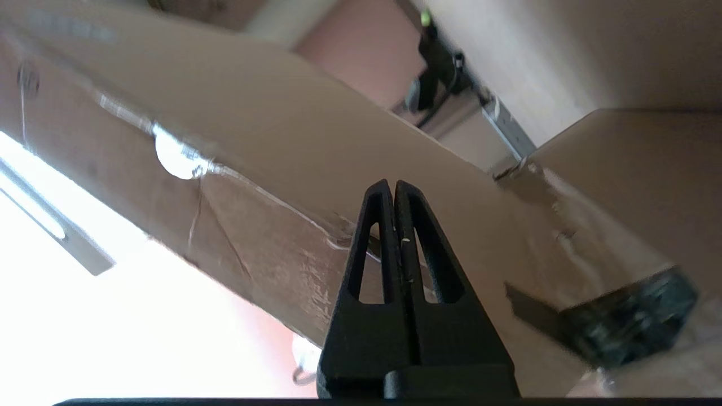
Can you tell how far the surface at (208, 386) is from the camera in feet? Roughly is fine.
7
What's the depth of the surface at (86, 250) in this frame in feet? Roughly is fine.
6
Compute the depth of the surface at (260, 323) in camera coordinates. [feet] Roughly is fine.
6
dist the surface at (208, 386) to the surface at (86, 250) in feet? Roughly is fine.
3
